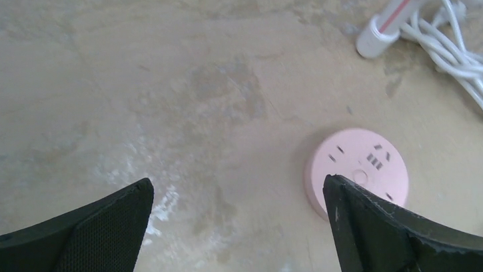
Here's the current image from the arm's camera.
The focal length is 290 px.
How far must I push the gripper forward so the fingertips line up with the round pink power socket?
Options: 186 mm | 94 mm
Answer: 94 mm
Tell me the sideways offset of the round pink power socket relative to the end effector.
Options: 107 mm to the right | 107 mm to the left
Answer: 107 mm to the right
